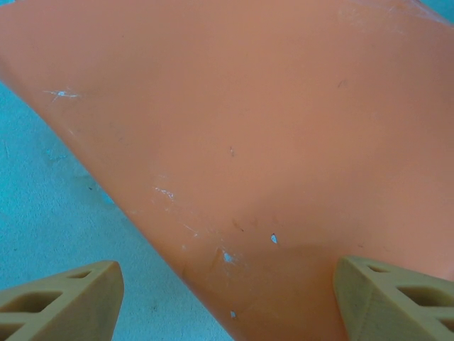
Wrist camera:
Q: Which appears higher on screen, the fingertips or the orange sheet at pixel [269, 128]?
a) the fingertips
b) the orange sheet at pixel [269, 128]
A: b
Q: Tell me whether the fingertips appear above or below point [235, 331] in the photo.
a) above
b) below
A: a
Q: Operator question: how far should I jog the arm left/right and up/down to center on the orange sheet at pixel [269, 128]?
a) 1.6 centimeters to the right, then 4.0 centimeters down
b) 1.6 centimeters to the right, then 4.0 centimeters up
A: b
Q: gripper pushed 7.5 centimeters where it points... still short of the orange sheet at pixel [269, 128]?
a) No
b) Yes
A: a
